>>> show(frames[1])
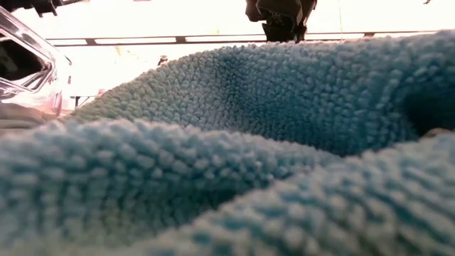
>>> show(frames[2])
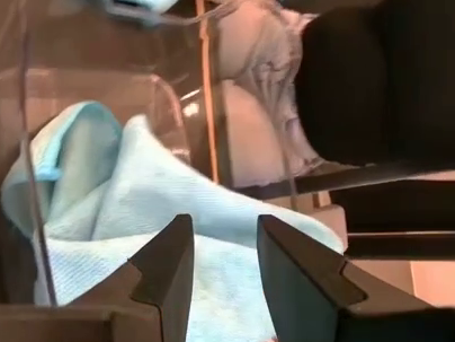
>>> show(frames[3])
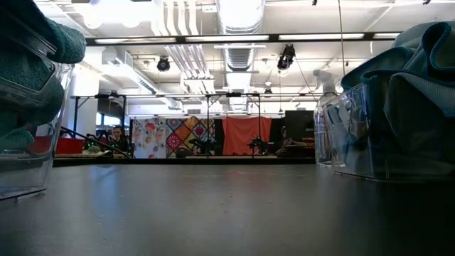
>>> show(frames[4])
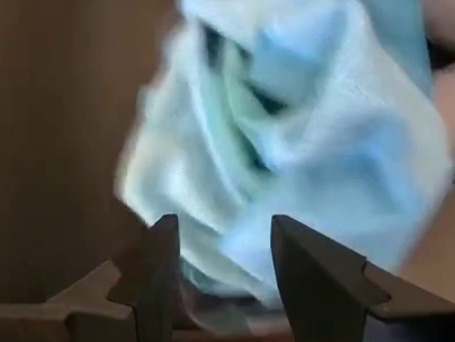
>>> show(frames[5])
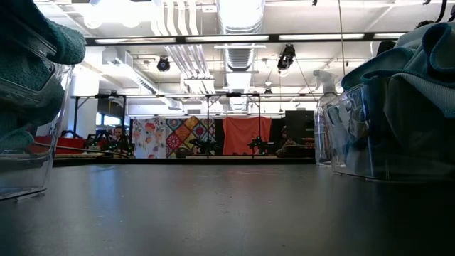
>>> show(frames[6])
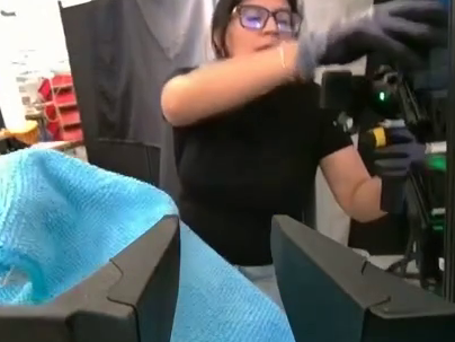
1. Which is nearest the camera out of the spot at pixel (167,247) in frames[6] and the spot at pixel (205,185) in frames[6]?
spot at pixel (167,247) in frames[6]
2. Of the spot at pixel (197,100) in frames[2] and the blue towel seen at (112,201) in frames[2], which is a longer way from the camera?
spot at pixel (197,100) in frames[2]
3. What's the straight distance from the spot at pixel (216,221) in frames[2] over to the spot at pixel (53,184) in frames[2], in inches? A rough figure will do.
3
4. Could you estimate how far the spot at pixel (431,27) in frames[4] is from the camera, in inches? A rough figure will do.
29
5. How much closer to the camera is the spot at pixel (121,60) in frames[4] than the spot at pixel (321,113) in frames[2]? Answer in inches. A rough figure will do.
13
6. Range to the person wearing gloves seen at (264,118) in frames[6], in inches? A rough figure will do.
30
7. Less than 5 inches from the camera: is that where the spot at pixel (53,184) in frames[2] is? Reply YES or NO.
NO
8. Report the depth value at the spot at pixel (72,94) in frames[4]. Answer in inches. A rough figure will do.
15
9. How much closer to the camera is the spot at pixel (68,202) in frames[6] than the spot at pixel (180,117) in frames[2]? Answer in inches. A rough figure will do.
6
